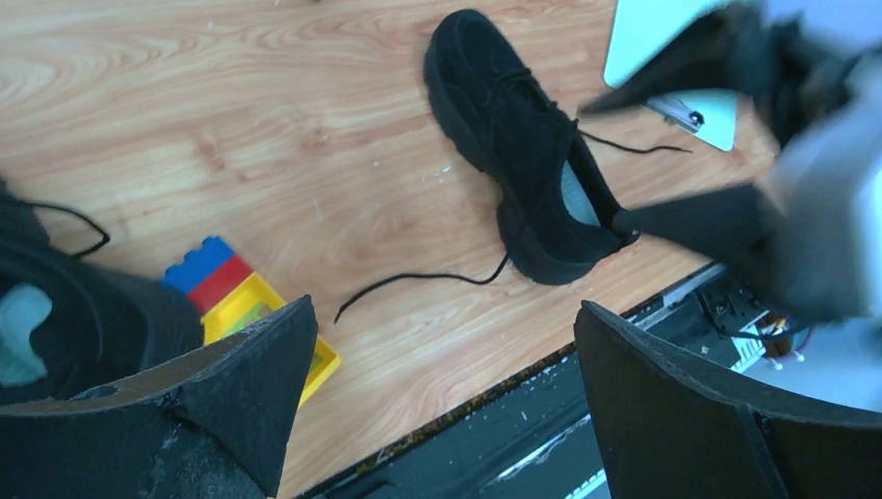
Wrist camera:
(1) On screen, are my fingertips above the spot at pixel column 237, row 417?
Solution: Yes.
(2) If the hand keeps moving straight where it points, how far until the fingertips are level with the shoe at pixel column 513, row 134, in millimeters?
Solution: 245 mm.
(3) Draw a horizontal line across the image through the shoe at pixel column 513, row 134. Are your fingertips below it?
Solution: Yes.
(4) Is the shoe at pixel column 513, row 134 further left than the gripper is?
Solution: No.
